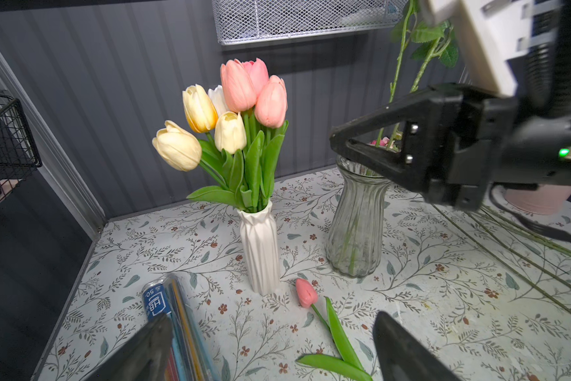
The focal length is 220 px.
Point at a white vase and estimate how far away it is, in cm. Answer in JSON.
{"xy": [258, 226], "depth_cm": 31.5}
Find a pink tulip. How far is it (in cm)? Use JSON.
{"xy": [271, 107], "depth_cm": 22.0}
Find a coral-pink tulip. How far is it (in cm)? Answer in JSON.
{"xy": [308, 296], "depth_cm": 36.5}
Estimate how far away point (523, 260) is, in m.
0.42
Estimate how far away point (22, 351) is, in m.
0.38
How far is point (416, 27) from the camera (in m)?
0.31
